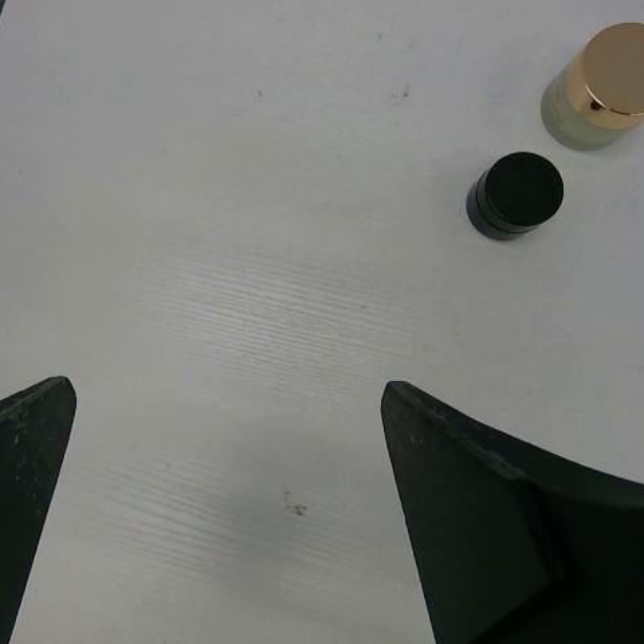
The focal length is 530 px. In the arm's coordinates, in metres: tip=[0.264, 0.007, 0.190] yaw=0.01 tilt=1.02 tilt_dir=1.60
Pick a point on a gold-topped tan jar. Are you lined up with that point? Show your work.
Gold-topped tan jar: at (623, 77)
Going straight down, the gripper lands at: (248, 398)
Error right in the picture ≈ 0.209 m
Error up in the picture ≈ 0.175 m
Picture right, in the arm's axes = (cos(yaw), sin(yaw)) = (cos(0.01), sin(0.01)) = (1.000, 0.010)
Picture up, in the arm's axes = (-sin(yaw), cos(yaw)) = (-0.010, 1.000)
Move = error right × picture right + error up × picture up = 0.209 × (1.000, 0.010) + 0.175 × (-0.010, 1.000) = (0.207, 0.177) m
Goal = tip + move = (0.264, 0.007) + (0.207, 0.177) = (0.471, 0.184) m
Length of the move = √(0.207² + 0.177²) = 0.272 m
Lined up (within 0.02 m)? 0.272 ≥ 0.02, so no
